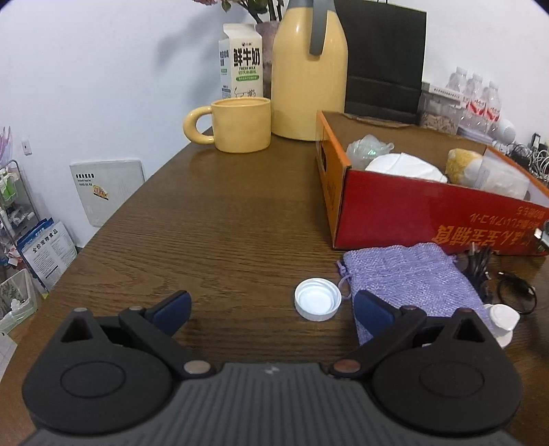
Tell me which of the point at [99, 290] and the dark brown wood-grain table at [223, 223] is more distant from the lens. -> the dark brown wood-grain table at [223, 223]
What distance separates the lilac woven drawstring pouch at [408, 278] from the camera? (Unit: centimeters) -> approx. 16.3 centimeters
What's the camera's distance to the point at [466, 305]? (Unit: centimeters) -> approx. 12.8 centimeters
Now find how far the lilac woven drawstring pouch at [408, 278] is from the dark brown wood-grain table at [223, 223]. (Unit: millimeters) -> approx. 168 millimeters
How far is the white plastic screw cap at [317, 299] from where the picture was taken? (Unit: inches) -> approx. 6.3 inches
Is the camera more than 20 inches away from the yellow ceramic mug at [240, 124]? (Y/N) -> N
